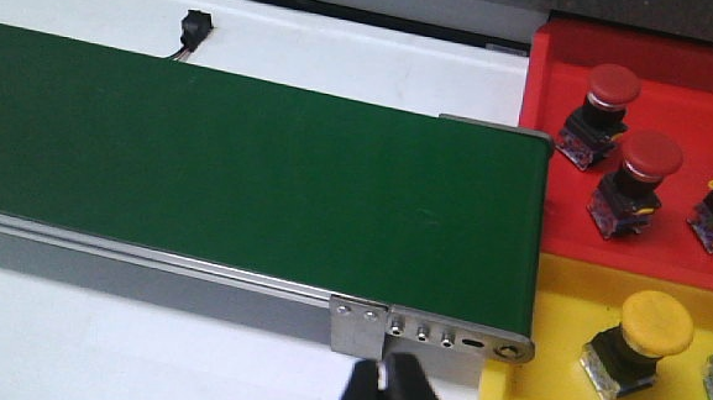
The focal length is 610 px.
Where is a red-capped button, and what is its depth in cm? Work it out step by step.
Position in the image: (614, 85)
Opposite edges: (590, 85), (639, 85)
Size in the image = 639 − 590 = 49 px
Actual size ≈ 3.4 cm
Distance from the camera = focal length × actual size ÷ size in the image = 610 × 3.4 ÷ 49 = 42.3 cm
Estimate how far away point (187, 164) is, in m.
0.38
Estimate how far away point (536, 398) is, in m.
0.37
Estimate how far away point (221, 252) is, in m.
0.34
